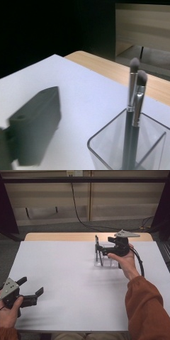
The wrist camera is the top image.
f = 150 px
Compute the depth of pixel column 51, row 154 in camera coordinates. around 0.246 meters
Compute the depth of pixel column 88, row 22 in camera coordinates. around 1.079 meters
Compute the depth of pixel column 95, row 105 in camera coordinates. around 0.313 meters
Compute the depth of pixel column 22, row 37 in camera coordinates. around 0.841 meters
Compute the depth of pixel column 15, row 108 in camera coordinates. around 0.355 meters
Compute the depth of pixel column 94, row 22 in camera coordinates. around 1.108 meters
